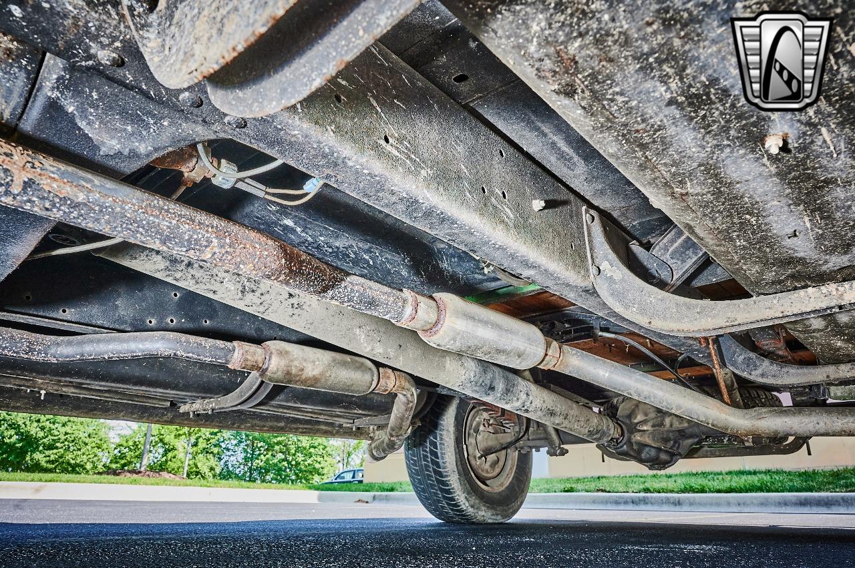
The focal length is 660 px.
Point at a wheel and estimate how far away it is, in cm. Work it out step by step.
Position in the image: (463, 461)
Endpoints: (431, 408), (506, 519)
Size in the image = sqrt((506 - 431)**2 + (519 - 408)**2) = 134 px
Physical size ~ 58.5 cm
Distance from the camera = focal length * physical size / size in the image = 660 * 58.5 / 134 = 288.1 cm
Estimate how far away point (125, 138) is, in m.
1.039
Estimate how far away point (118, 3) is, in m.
0.881
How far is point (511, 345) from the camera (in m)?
1.608
